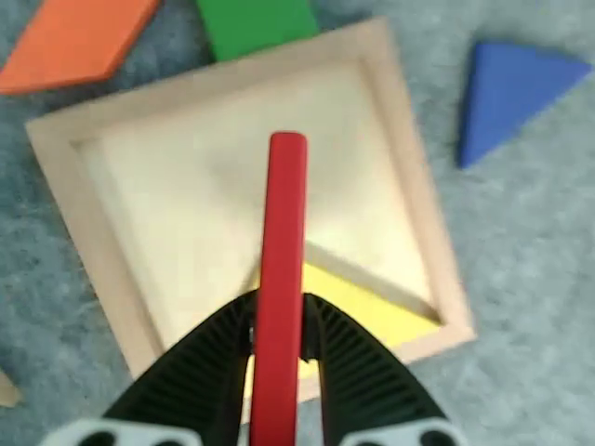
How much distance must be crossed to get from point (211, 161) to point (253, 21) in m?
0.047

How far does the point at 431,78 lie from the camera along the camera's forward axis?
0.157 meters

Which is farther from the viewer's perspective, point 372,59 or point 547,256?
point 547,256

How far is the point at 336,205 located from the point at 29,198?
0.104 m

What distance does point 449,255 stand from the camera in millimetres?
156

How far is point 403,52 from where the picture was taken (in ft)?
0.506

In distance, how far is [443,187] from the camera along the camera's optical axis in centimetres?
16.1

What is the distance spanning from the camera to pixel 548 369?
0.580ft

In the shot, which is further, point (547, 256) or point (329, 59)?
point (547, 256)

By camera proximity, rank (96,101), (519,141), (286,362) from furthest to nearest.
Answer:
(519,141)
(96,101)
(286,362)

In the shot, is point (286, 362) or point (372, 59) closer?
point (286, 362)

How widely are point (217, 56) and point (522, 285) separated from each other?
14.5 centimetres

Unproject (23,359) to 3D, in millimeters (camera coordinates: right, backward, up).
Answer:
(-98, -144, -47)

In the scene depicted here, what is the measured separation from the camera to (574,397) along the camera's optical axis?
18.0cm

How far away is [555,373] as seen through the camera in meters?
0.177

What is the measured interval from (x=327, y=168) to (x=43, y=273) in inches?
4.10

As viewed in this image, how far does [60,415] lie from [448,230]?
15.7 centimetres

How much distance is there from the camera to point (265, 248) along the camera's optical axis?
96 millimetres

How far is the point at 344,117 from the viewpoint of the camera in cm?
15.1

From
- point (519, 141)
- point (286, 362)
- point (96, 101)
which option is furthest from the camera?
point (519, 141)

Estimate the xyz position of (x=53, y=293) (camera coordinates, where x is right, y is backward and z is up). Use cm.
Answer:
(-8.7, -14.4, -2.4)

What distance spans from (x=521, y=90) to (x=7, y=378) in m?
0.206

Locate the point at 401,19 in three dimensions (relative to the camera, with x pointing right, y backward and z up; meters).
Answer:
(0.034, -0.153, 0.074)
